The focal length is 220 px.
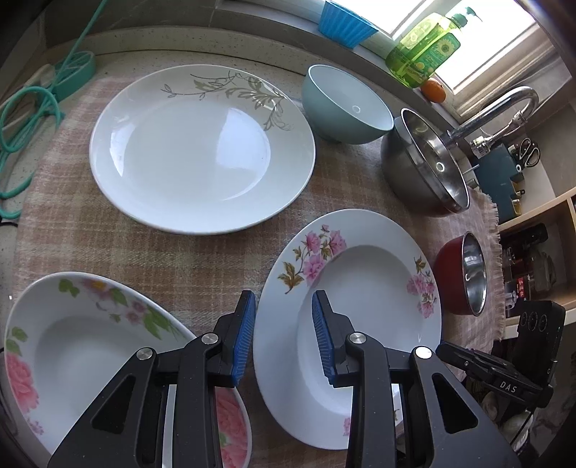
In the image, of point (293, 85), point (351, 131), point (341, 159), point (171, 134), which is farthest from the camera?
point (293, 85)

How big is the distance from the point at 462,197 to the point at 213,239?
0.977 feet

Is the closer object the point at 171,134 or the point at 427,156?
the point at 171,134

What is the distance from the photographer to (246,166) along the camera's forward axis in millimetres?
175

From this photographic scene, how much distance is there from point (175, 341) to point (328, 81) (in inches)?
11.12

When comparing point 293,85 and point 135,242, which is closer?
point 135,242

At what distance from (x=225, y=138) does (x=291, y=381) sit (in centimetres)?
19.3

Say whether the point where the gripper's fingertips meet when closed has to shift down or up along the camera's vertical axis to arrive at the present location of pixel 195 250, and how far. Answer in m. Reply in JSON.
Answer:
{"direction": "up", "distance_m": 0.027}

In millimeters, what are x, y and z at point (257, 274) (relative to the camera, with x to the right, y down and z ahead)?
(-18, 25, 153)

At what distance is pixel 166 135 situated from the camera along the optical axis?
0.15m

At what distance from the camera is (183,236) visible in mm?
140

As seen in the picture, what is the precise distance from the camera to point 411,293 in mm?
189

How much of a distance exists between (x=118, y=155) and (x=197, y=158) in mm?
65

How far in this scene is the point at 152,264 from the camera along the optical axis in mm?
127

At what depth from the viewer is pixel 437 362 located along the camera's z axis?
0.187 ft

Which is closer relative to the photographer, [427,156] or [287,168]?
[287,168]

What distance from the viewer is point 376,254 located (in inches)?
7.14

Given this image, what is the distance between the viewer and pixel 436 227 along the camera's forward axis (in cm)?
27.6

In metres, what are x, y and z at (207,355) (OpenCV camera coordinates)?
(-0.028, 0.043, 0.069)

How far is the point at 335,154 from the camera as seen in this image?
0.23m

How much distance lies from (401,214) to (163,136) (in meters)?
0.27

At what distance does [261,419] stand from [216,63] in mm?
436

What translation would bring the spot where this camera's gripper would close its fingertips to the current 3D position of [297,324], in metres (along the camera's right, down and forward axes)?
(0.008, 0.019, 0.002)

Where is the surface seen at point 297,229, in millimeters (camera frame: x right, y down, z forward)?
(11, -8, 177)

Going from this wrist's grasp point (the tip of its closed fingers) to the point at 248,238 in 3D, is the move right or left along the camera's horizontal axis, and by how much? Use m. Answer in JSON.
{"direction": "left", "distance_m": 0.025}

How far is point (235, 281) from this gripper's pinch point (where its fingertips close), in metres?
0.04

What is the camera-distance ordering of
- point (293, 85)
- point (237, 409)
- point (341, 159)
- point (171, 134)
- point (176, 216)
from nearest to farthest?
point (237, 409) < point (176, 216) < point (171, 134) < point (341, 159) < point (293, 85)
